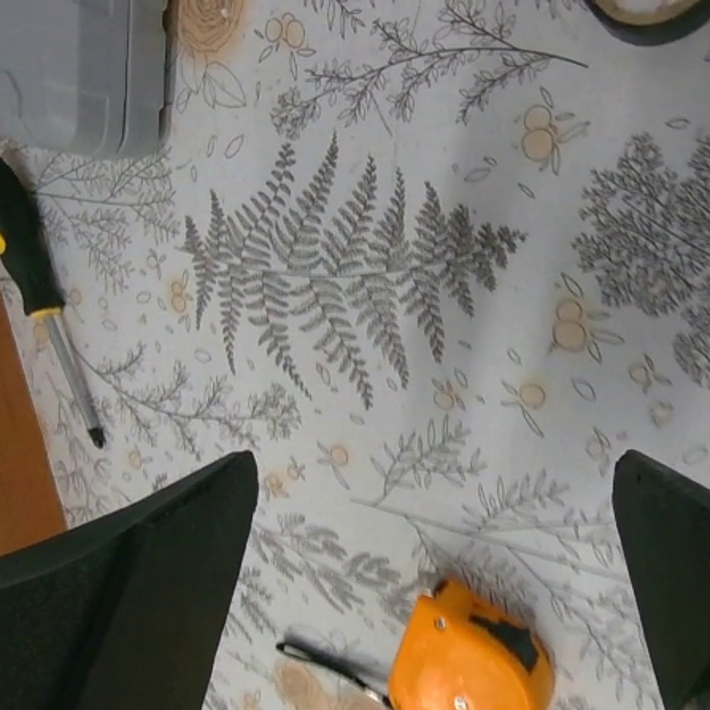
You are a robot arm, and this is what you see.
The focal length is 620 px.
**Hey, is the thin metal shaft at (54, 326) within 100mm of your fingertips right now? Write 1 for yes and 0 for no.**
0

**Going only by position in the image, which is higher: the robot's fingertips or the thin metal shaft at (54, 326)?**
The thin metal shaft at (54, 326)

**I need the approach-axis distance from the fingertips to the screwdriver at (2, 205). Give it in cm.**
Approx. 18.0cm

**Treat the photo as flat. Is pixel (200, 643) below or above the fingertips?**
Below

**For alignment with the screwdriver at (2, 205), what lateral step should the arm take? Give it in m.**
Left by 0.213m

